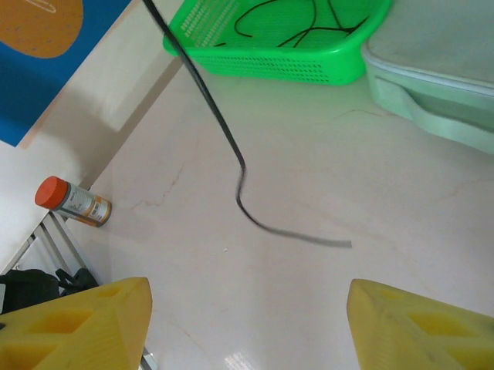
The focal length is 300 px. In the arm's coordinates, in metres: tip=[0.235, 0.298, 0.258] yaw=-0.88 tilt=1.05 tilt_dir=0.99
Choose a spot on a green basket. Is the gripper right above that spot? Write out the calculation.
Green basket: at (326, 57)
Spot straight below the gripper: (367, 334)
Gap right in the picture ≈ 0.021 m (measured parallel to the ground, though from here the point appears left of the landing spot)
Gap up in the picture ≈ 0.270 m
Picture right, in the arm's axes = (cos(yaw), sin(yaw)) = (cos(-0.88), sin(-0.88)) = (0.637, -0.771)
Picture up, in the arm's axes = (-sin(yaw), cos(yaw)) = (0.771, 0.637)
Move = gap right × picture right + gap up × picture up = 0.021 × (0.637, -0.771) + 0.270 × (0.771, 0.637) = (0.222, 0.156) m
Target = tip + move = (0.235, 0.298) + (0.222, 0.156) = (0.457, 0.454) m
Distance to move = √(0.222² + 0.156²) = 0.271 m
Lined up (within 0.02 m)? 0.271 ≥ 0.02, so no
